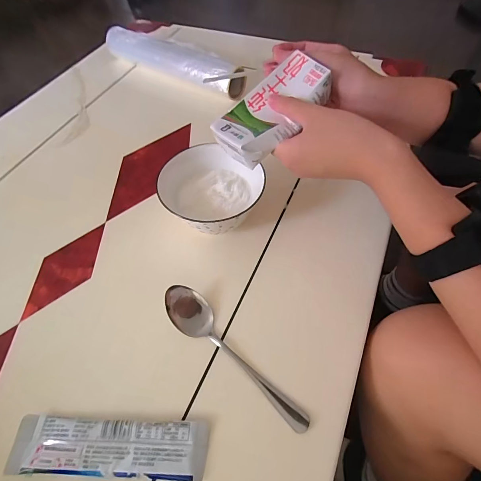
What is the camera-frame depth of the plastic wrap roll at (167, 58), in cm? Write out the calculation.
Opposite edges: (107, 33), (245, 84)
True size parallel to the image plane ≈ 26.0 cm
Size in the image = √((245 − 107)² + (84 − 33)²) = 147 px
Focal length ≈ 310 px
Depth = focal length × true size ÷ size in the image = 310 × 26.0 ÷ 147 = 54.8 cm
